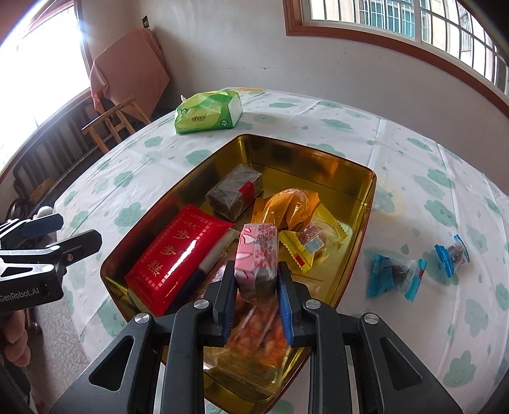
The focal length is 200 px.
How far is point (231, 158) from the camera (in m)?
0.244
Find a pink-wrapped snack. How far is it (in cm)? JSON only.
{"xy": [257, 250], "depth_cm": 10.6}
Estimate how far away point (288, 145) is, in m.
0.218
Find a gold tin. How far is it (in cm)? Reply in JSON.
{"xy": [343, 184], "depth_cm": 21.1}
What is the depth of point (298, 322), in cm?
7.0
